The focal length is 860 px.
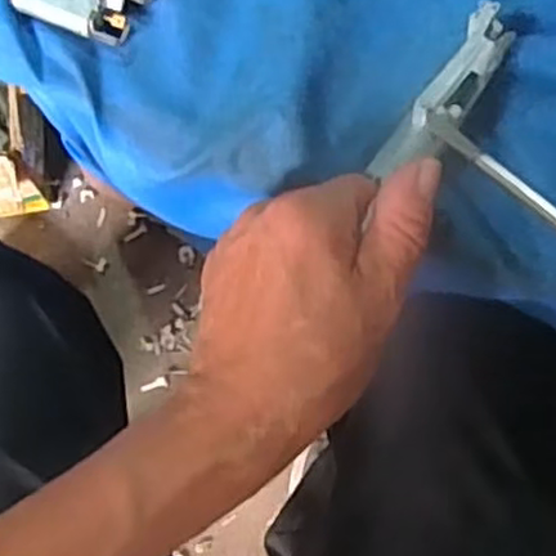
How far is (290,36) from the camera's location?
0.34 metres

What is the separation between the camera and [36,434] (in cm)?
45.3

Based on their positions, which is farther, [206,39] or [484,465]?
[484,465]

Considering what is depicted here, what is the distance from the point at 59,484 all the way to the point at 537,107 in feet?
0.77

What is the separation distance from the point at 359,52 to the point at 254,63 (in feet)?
0.14

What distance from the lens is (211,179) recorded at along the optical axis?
357 mm

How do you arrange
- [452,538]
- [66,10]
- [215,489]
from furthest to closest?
[452,538] > [66,10] > [215,489]

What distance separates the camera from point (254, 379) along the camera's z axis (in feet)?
0.96

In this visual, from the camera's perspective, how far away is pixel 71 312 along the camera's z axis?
515 mm

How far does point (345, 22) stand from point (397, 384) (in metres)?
0.25

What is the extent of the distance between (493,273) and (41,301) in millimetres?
261

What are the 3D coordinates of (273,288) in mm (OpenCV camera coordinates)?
(-2, 4, 300)

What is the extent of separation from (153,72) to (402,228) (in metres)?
0.12

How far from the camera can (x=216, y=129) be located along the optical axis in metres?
0.34

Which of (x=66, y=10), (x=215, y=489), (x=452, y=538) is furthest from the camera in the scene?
(x=452, y=538)

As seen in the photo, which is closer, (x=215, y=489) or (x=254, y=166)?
(x=215, y=489)

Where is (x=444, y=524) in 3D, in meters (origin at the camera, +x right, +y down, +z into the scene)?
(0.088, 0.131, 0.455)

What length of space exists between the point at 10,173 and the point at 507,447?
530 mm

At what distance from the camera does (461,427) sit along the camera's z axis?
0.48 m

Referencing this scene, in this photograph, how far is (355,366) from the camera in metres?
0.30

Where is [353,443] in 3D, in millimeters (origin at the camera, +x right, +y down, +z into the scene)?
(48, 106, 546)

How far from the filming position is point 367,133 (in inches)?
13.83

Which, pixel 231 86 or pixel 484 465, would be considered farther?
pixel 484 465
